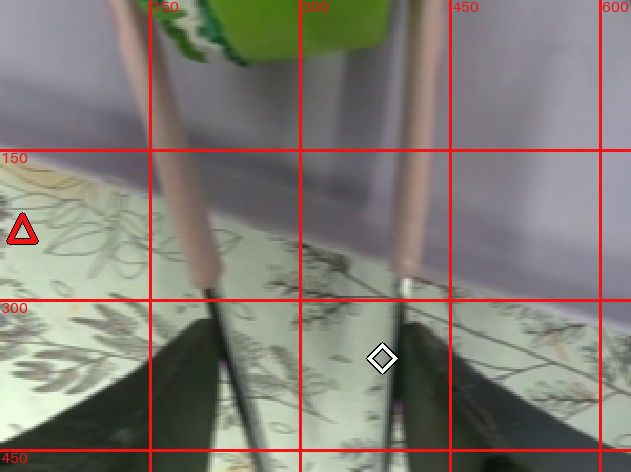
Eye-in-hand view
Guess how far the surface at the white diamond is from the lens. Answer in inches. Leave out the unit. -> 7.0
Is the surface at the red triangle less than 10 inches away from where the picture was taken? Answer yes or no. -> yes
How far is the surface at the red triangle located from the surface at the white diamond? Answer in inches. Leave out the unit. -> 3.9
